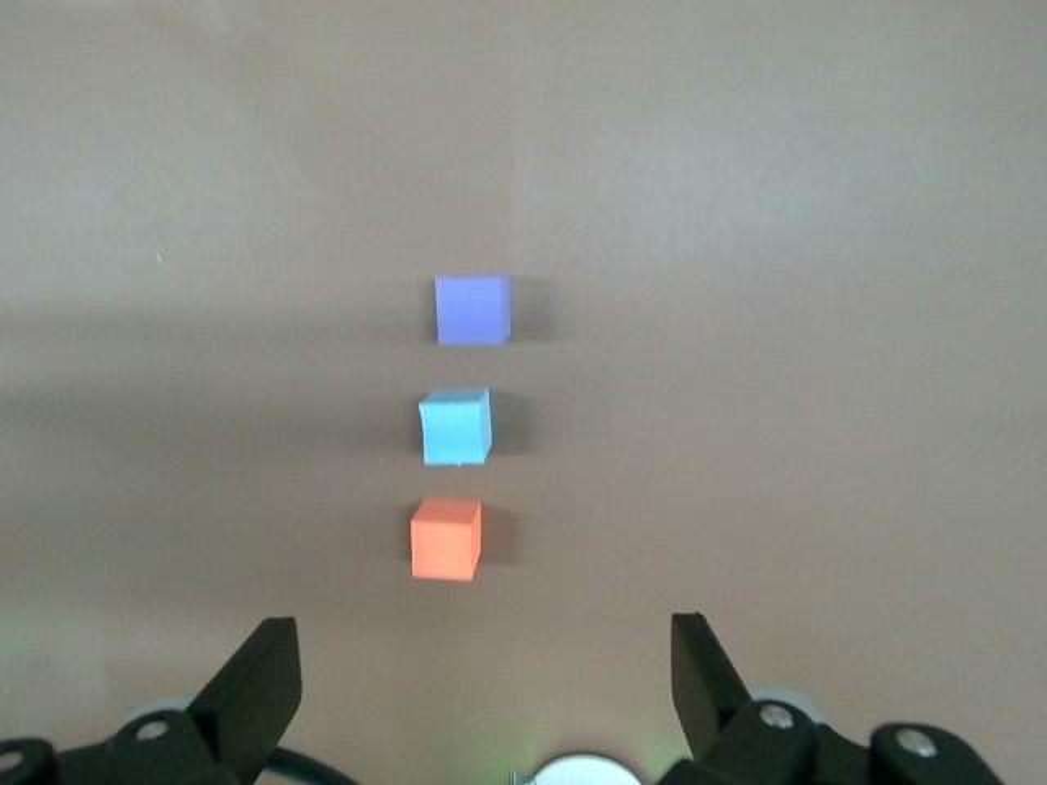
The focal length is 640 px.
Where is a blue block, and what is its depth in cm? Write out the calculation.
Location: (455, 416)
Edge pixels: (422, 428), (489, 425)
Size in the image = √((489 − 422)² + (428 − 425)²) = 67 px
True size ≈ 6.4 cm
Distance = focal length × true size / size in the image = 640 × 6.4 / 67 = 61.1 cm
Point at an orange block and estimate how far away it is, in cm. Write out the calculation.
Location: (445, 524)
Edge pixels: (445, 499), (445, 579)
Size in the image = 579 − 499 = 80 px
True size ≈ 8.3 cm
Distance = focal length × true size / size in the image = 640 × 8.3 / 80 = 66.4 cm
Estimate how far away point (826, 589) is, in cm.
66.7
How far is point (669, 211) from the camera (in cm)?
59.2
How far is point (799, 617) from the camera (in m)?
0.678
